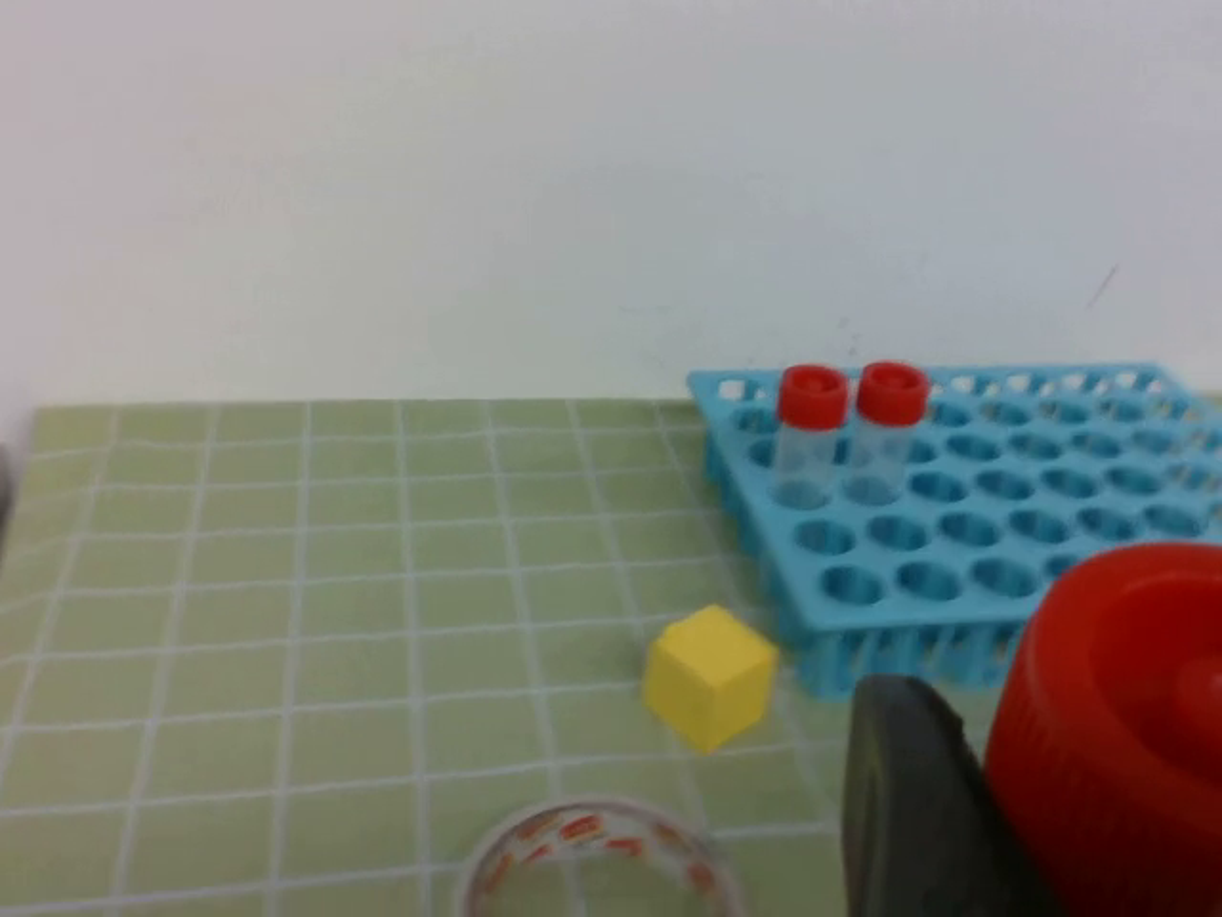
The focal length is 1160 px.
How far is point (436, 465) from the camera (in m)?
0.630
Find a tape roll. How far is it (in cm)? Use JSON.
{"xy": [583, 826], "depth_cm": 40.3}
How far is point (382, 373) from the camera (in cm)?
66.5
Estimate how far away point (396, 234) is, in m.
0.622
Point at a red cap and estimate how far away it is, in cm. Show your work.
Position in the image: (812, 400)
Opposite edges: (779, 397), (848, 397)
Span in the image = 848 - 779 = 69 px
True span: about 2.9 cm
Distance = focal length * true span / span in the image = 1160 * 2.9 / 69 = 48.8 cm
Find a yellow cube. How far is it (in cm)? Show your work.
Position in the image: (711, 669)
Opposite edges: (661, 636), (760, 717)
Span in the image = sqrt((760 - 661)^2 + (717 - 636)^2) = 128 px
True span: about 5.2 cm
Distance = focal length * true span / span in the image = 1160 * 5.2 / 128 = 47.1 cm
